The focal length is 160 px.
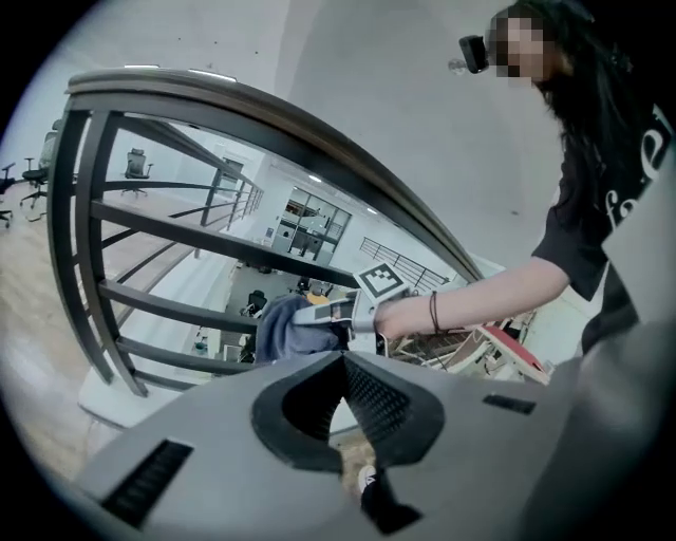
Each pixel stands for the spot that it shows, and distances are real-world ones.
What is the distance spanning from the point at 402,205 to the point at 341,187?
0.15 metres

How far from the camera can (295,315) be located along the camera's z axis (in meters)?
0.28

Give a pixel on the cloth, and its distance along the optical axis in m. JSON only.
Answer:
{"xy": [280, 328], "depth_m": 0.262}

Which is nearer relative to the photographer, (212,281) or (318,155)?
(318,155)

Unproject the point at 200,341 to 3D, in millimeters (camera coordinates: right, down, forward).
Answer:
(-3612, 1830, 3101)

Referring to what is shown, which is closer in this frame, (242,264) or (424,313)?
(424,313)

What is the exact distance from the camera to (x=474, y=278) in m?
0.71

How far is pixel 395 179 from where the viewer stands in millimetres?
298

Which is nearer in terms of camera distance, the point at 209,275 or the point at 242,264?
the point at 209,275

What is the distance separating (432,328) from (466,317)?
5.3 cm

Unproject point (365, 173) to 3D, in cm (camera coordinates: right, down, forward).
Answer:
(4.8, -18.3, 27.1)

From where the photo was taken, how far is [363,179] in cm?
27.8

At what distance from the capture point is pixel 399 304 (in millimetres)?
235

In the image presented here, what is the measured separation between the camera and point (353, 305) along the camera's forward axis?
0.813ft

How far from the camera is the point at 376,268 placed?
0.27 m

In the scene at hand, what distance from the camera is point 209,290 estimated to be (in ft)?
3.46

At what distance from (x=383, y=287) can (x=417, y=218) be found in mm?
240

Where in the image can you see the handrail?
(263,117)

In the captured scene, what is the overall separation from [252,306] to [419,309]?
484.0 cm
